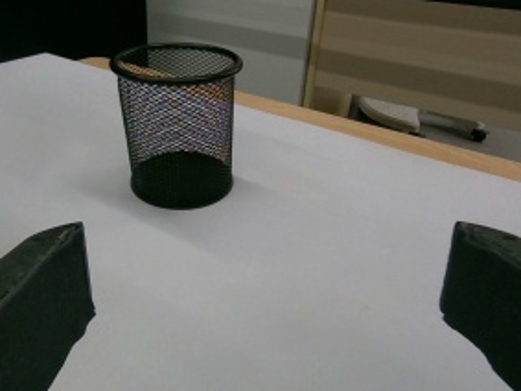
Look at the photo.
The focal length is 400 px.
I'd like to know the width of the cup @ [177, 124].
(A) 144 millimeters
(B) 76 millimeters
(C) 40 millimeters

(B)

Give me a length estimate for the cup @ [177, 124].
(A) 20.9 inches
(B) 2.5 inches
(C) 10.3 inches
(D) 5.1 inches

(D)

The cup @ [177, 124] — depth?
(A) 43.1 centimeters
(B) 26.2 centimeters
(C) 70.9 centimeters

(B)

